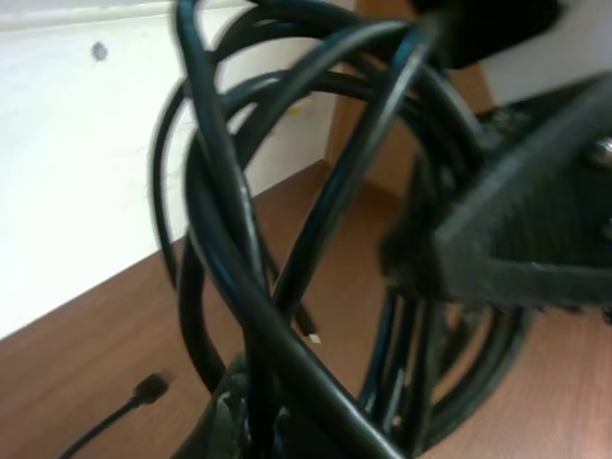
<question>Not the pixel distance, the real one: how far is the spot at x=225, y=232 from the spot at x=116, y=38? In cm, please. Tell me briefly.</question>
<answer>Estimated: 47.5 centimeters.</answer>
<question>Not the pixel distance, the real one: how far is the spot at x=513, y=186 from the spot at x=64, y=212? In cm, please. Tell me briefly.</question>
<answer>Estimated: 53.1 centimeters.</answer>
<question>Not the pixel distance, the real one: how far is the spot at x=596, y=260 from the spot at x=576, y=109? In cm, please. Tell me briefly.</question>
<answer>Estimated: 3.9 centimeters.</answer>
